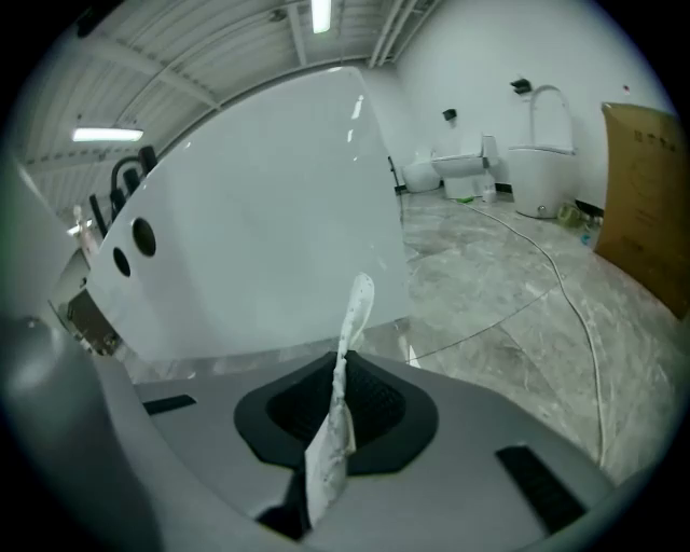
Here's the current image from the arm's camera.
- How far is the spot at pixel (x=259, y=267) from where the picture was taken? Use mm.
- Close to 333mm.
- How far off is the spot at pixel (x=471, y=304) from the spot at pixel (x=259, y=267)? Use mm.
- Approximately 560mm.
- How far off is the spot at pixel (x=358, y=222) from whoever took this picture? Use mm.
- Maybe 312mm.
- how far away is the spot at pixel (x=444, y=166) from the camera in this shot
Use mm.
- The spot at pixel (x=444, y=166) sits about 1248mm away.
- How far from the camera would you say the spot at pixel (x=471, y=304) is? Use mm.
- Around 389mm.
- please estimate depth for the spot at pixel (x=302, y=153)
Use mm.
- 238mm from the camera.
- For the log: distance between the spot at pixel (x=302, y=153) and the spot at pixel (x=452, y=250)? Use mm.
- About 695mm.
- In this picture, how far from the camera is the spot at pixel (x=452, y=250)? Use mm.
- Somewhere near 646mm.
